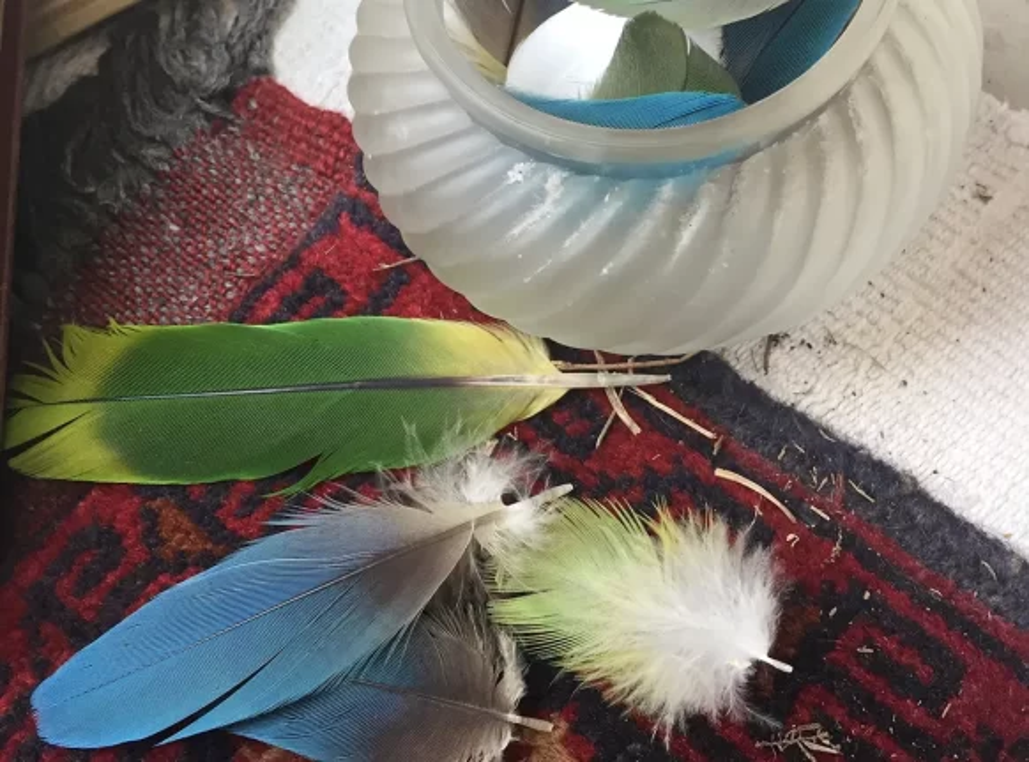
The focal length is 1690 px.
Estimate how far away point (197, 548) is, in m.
0.331
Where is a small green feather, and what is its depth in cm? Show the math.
Location: (660, 64)
Endpoints: (612, 60), (731, 75)
Apparent size = sqrt((731 - 612)^2 + (75 - 60)^2) = 120 px
Real size ≈ 2.0 cm
Distance from the camera = focal length * real size / apparent size = 1690 * 2.0 / 120 = 28.2 cm
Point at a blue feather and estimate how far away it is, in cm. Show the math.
Location: (255, 628)
Endpoints: (39, 731), (471, 525)
Apparent size = sqrt((471 - 39)^2 + (731 - 525)^2) = 479 px
Real size ≈ 8.8 cm
Distance from the camera = focal length * real size / apparent size = 1690 * 8.8 / 479 = 31.0 cm
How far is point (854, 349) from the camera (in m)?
0.334
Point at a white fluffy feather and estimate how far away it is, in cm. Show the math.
Location: (646, 607)
Endpoints: (501, 564), (787, 667)
Apparent size = sqrt((787 - 501)^2 + (667 - 564)^2) = 304 px
Real size ≈ 5.6 cm
Distance from the camera = focal length * real size / apparent size = 1690 * 5.6 / 304 = 31.1 cm
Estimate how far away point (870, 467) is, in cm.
32.7
